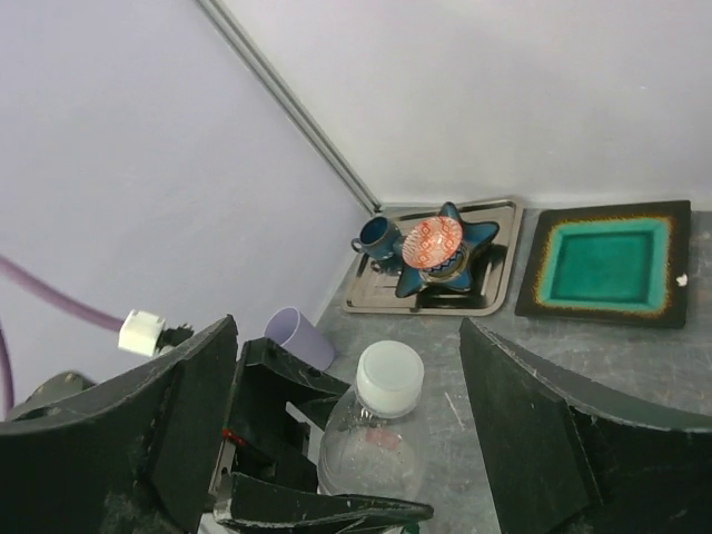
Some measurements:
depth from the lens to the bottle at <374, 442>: 22.5 cm.
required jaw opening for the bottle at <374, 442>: 5.6 cm.
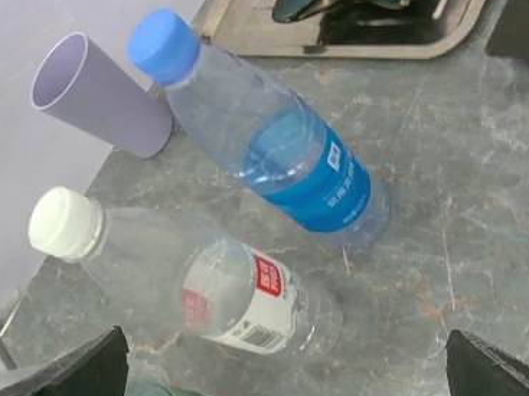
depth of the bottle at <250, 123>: 30.6 cm.
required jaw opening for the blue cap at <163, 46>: 3.6 cm.
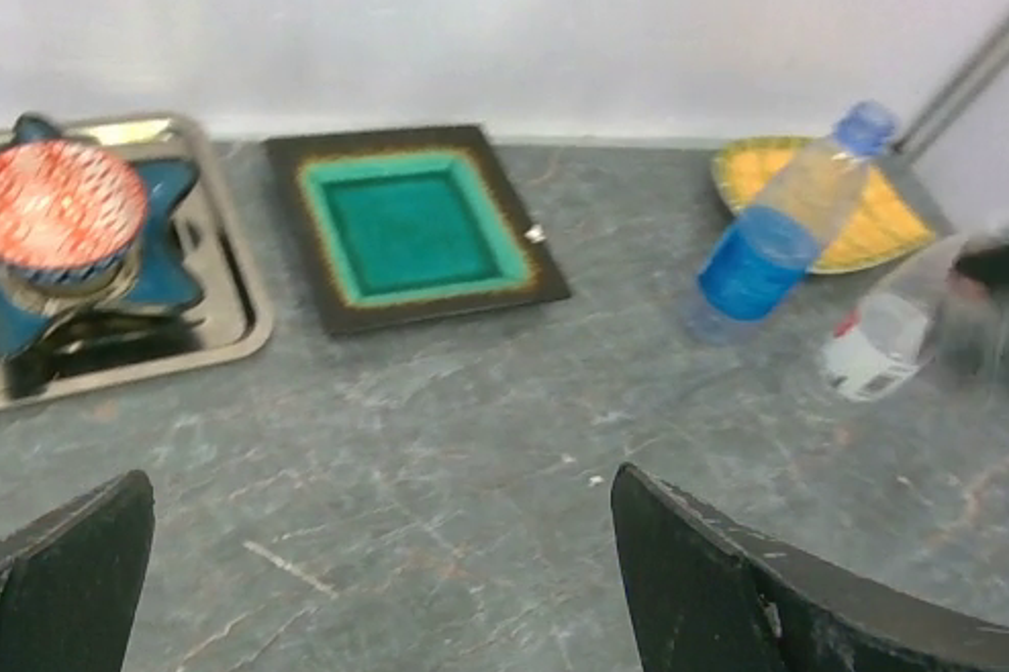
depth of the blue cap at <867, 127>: 50.6 cm.
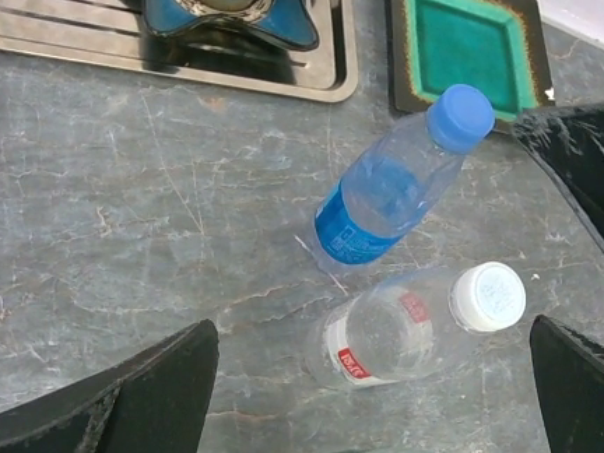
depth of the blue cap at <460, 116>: 28.2 cm.
